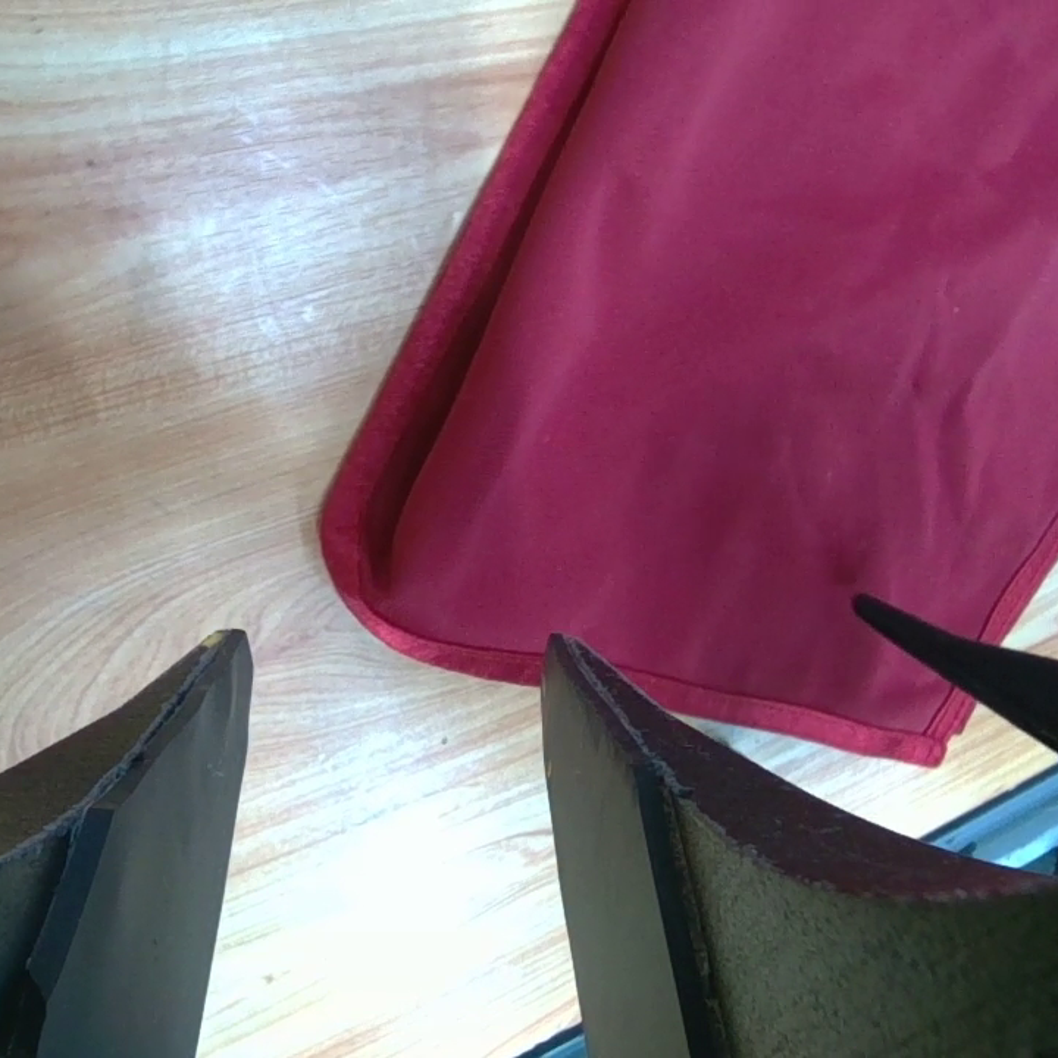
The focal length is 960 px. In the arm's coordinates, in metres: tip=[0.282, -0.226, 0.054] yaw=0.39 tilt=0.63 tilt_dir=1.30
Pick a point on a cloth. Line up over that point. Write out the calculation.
Cloth: at (866, 232)
Where the gripper would land: (299, 550)
Gap right in the picture ~ 0.136 m
Gap up in the picture ~ 0.059 m
Picture right, in the arm's axes = (cos(yaw), sin(yaw)) = (cos(0.39), sin(0.39)) = (0.925, 0.380)
Picture up, in the arm's axes = (-sin(yaw), cos(yaw)) = (-0.380, 0.925)
Move = gap right * picture right + gap up * picture up = 0.136 * (0.925, 0.380) + 0.059 * (-0.380, 0.925) = (0.103, 0.106) m
New position = tip + move = (0.282, -0.226) + (0.103, 0.106) = (0.385, -0.120) m
Length of the move = sqrt(0.103**2 + 0.106**2) = 0.148 m
Already lined up (within 0.02 m)? 0.148 >= 0.02, so no
